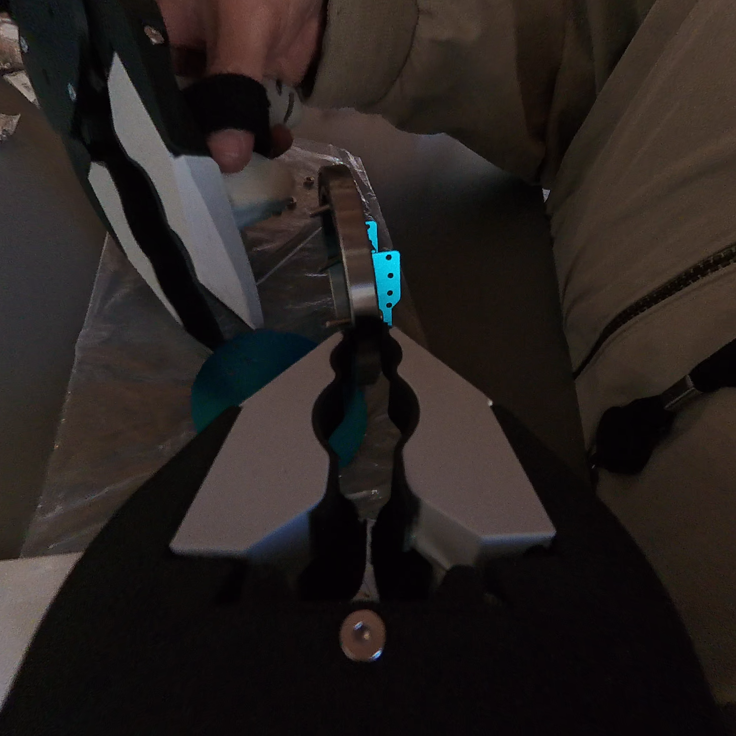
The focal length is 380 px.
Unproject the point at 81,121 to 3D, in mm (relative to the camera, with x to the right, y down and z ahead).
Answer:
(-120, -104, 164)

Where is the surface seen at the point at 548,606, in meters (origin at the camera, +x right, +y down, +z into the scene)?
(0.027, 0.035, 0.056)

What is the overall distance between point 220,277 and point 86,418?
0.084m

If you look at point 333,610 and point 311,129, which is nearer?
point 333,610

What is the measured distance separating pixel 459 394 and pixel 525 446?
0.022 meters

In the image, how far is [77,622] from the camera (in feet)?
0.180

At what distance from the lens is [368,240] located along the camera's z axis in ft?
0.443

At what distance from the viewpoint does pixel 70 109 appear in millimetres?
159

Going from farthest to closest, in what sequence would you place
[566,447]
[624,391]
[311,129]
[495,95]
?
1. [311,129]
2. [495,95]
3. [566,447]
4. [624,391]

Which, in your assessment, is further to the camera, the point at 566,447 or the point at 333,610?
the point at 566,447

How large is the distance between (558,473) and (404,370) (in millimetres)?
47

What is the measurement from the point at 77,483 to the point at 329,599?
105 mm

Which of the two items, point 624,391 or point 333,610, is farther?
point 624,391

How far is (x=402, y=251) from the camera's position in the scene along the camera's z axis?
0.905 feet

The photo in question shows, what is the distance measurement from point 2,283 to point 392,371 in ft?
0.651

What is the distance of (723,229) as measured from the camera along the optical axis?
0.149 meters

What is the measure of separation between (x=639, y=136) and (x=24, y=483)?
324 mm

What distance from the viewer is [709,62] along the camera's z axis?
0.168m

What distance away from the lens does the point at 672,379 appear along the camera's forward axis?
0.164m

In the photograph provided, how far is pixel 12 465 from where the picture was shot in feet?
0.480

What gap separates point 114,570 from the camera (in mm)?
61

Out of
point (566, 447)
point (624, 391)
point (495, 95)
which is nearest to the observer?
point (624, 391)

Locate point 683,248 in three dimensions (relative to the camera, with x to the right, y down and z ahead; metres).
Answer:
(0.136, -0.051, 0.163)
